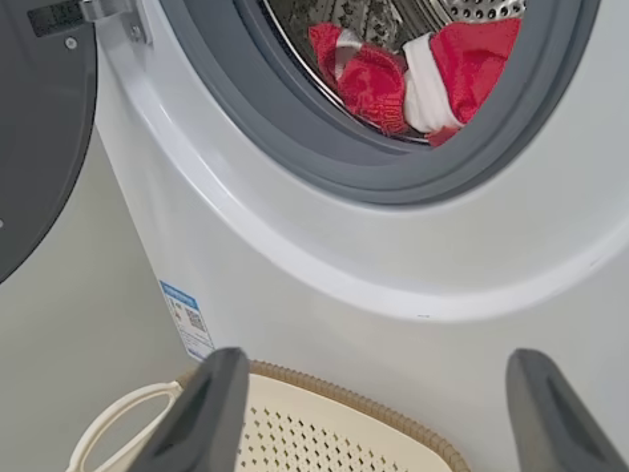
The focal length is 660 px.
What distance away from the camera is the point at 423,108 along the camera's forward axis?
0.447 m

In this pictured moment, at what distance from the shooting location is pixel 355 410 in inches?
19.87

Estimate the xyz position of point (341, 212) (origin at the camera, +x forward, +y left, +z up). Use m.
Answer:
(0.465, -0.019, 0.017)

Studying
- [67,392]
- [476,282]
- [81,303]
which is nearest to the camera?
[476,282]

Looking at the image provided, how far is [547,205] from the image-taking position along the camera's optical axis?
33.8 centimetres

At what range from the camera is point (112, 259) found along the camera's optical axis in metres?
1.022

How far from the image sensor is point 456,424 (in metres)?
0.461

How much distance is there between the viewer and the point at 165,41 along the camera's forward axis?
51.0 centimetres

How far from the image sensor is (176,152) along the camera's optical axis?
549 millimetres

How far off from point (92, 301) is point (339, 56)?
0.591 meters

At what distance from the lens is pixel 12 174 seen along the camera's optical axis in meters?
0.506

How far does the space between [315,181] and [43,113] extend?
0.212 meters

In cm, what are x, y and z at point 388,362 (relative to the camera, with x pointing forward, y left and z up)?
(48.1, -5.6, -9.4)

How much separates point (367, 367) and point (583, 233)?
0.753ft

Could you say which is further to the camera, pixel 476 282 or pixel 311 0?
pixel 311 0

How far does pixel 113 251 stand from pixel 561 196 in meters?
0.843

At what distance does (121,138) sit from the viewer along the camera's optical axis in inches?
23.38

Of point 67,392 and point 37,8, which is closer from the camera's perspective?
point 37,8

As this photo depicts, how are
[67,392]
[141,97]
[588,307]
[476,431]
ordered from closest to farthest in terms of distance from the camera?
[588,307], [476,431], [141,97], [67,392]

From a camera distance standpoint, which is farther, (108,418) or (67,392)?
(67,392)

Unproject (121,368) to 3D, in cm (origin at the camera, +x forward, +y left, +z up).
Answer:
(79.9, 23.2, -16.1)

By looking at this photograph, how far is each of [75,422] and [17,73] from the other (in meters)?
0.416

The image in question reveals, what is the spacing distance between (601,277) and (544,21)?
0.125 meters
